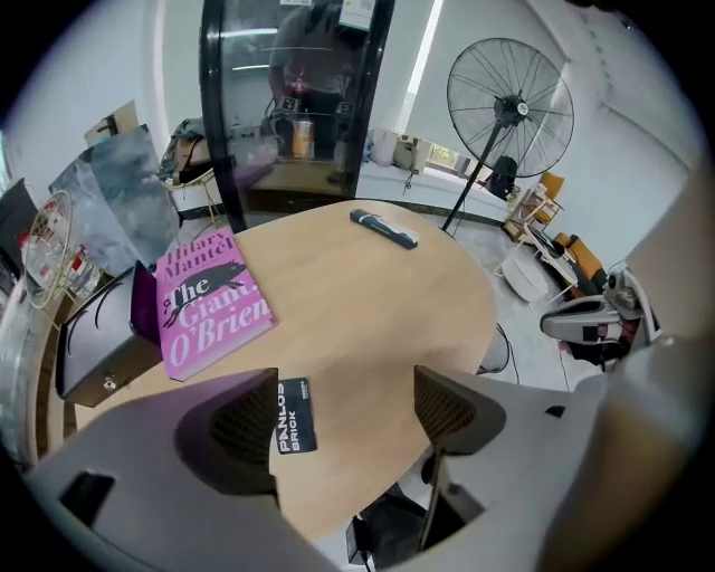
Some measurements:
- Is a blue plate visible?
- Nope.
